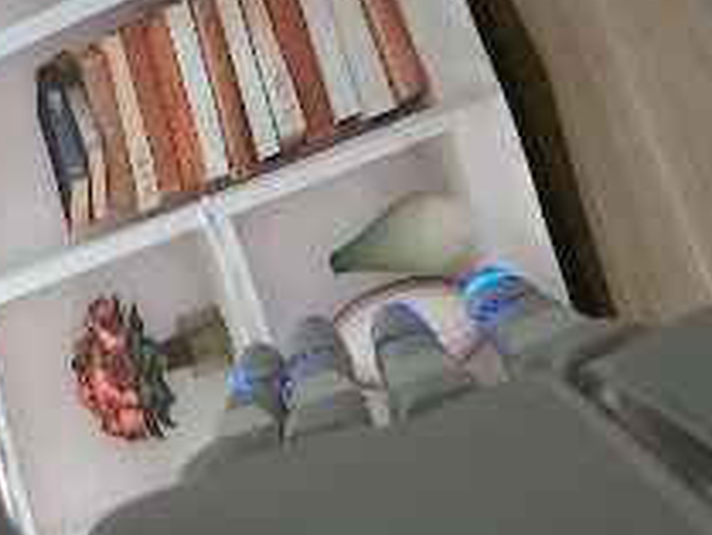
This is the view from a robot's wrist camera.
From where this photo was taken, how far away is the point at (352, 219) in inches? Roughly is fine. 20in.
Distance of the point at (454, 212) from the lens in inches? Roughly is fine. 20in.
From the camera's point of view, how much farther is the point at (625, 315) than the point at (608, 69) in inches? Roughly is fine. 4in.
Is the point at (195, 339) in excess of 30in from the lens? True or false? False.
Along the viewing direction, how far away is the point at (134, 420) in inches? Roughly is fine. 20in.
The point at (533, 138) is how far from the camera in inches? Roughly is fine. 21in.
